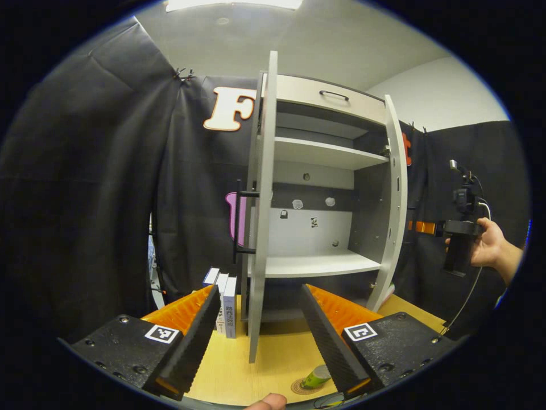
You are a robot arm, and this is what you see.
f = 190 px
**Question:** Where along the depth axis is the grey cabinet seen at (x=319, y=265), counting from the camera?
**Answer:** 60.7 centimetres

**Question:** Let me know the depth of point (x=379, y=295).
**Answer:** 49.4 centimetres

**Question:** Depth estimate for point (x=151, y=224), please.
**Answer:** 68.5 centimetres

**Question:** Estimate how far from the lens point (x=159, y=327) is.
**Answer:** 5.9 centimetres

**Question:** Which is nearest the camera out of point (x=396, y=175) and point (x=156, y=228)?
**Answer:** Point (x=396, y=175)

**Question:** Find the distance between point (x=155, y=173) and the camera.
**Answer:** 64.9 centimetres

